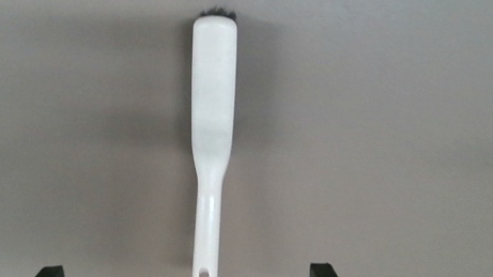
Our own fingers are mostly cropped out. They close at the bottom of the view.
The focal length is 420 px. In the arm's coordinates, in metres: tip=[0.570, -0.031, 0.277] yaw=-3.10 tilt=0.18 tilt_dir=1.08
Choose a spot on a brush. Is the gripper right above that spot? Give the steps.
Brush: pixel (215, 108)
Going straight down, the gripper lands at: (223, 118)
Offset right in the image ≈ -0.007 m
Offset up in the image ≈ 0.010 m
Image right, in the arm's axes = (cos(yaw), sin(yaw)) = (cos(-3.10), sin(-3.10)) = (-0.999, -0.042)
Image up, in the arm's axes = (-sin(yaw), cos(yaw)) = (0.042, -0.999)
Move = offset right * image right + offset up * image up = -0.007 * (-0.999, -0.042) + 0.010 * (0.042, -0.999) = (0.007, -0.010) m
New position = tip + move = (0.570, -0.031) + (0.007, -0.010) = (0.577, -0.041) m
Length of the move = sqrt(0.007^2 + (-0.010)^2) = 0.012 m
Lined up (within 0.02 m)? 0.012 < 0.02, so yes
